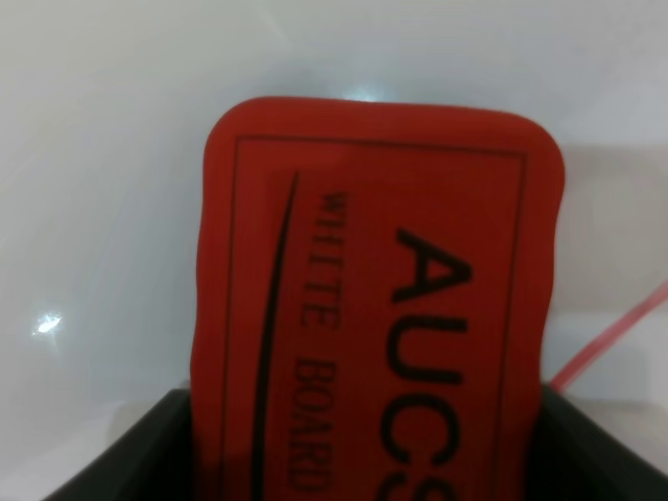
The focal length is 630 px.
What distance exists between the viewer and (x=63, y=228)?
109 mm

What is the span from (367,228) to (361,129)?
14mm

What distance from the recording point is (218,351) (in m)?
0.09

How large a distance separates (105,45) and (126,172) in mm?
21

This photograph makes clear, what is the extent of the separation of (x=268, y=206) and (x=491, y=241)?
0.107 ft

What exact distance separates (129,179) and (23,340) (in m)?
0.03

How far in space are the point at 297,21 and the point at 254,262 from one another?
0.136ft

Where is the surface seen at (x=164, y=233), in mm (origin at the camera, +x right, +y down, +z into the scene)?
(-30, -4, 109)

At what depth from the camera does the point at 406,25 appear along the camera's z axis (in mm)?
104

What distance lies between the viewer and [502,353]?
0.09 metres

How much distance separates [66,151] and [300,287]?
0.05 meters

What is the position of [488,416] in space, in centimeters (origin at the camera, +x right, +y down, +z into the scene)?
(2.2, 2.4, 9.4)

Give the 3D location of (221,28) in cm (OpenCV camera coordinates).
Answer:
(-1.9, -3.7, 10.5)

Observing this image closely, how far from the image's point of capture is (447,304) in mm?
93

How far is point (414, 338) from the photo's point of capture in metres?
0.09

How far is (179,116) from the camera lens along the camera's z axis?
0.349 ft

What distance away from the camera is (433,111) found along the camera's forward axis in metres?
0.09

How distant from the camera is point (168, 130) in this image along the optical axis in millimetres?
107
